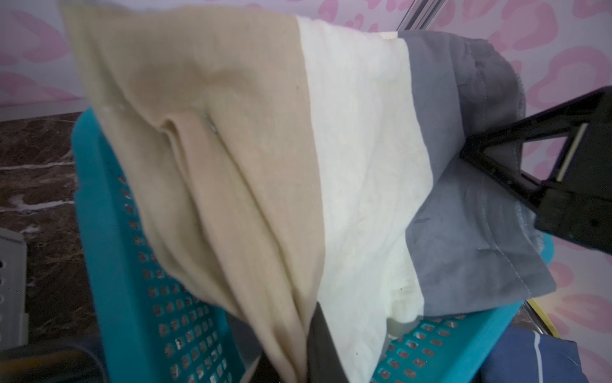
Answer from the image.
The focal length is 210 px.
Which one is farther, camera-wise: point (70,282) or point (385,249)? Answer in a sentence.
Point (70,282) is further away.

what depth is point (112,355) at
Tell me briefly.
Depth: 9.4 cm.

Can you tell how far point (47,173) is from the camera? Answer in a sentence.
That's 21.3 cm.

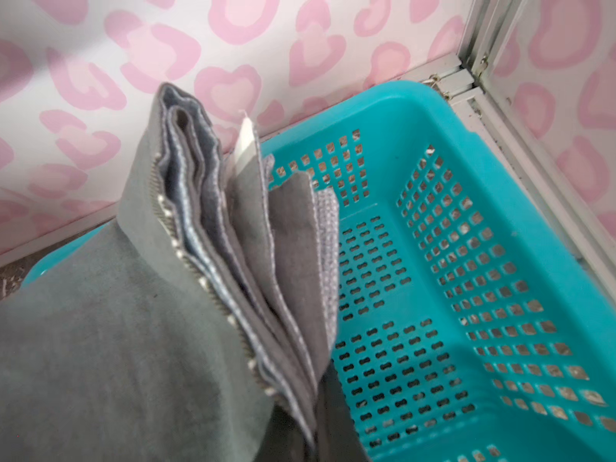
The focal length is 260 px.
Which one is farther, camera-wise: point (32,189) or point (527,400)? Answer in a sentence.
Point (32,189) is further away.

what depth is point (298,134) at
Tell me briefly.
Depth: 18.9 cm.

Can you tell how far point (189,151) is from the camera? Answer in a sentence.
That's 9.2 cm.

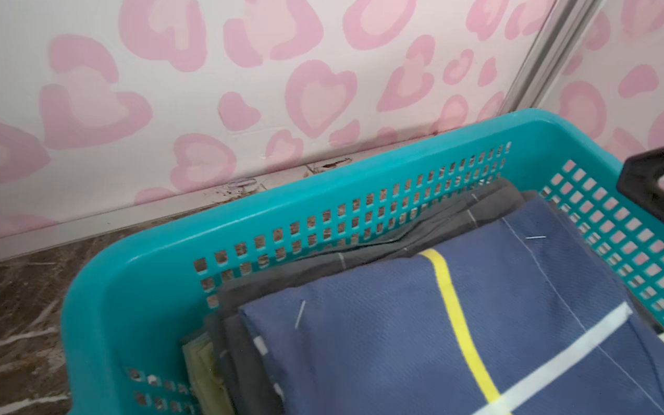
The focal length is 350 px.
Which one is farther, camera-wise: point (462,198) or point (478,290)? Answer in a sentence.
Point (462,198) is further away.

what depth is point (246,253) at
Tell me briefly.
Depth: 19.6 cm.

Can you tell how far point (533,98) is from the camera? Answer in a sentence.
That's 43.6 cm.

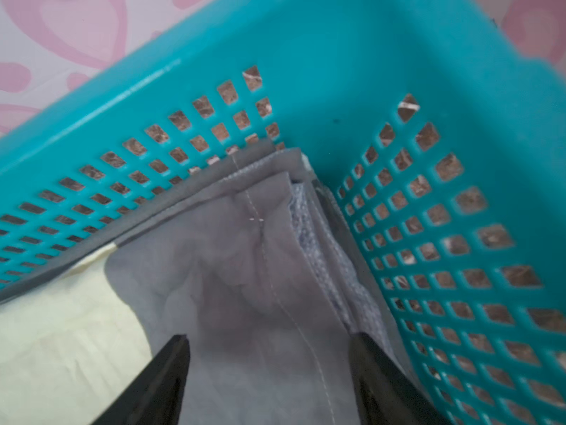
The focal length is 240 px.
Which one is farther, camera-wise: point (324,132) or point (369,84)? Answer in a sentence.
Point (324,132) is further away.

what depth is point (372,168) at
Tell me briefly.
Depth: 10.5 cm.

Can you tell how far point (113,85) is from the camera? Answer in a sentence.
That's 7.5 cm.

